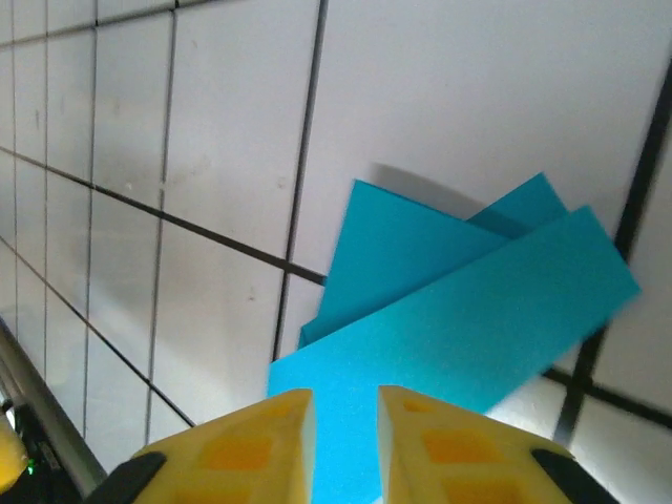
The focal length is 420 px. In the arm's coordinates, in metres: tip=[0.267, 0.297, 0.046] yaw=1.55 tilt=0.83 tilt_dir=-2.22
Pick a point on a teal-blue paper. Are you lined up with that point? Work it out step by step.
Teal-blue paper: at (473, 335)
Spot straight below the gripper: (397, 385)
Error right in the picture: about 0.019 m
Error up in the picture: about 0.014 m
Picture right, in the arm's axes = (cos(yaw), sin(yaw)) = (cos(1.55), sin(1.55)) = (0.021, 1.000)
Picture up, in the arm's axes = (-sin(yaw), cos(yaw)) = (-1.000, 0.021)
Move = error right * picture right + error up * picture up = 0.019 * (0.021, 1.000) + 0.014 * (-1.000, 0.021) = (-0.014, 0.019) m
New position = tip + move = (0.267, 0.297) + (-0.014, 0.019) = (0.253, 0.316) m
Length of the move = sqrt((-0.014)^2 + 0.019^2) = 0.024 m
Lined up (within 0.02 m)? 0.024 >= 0.02, so no
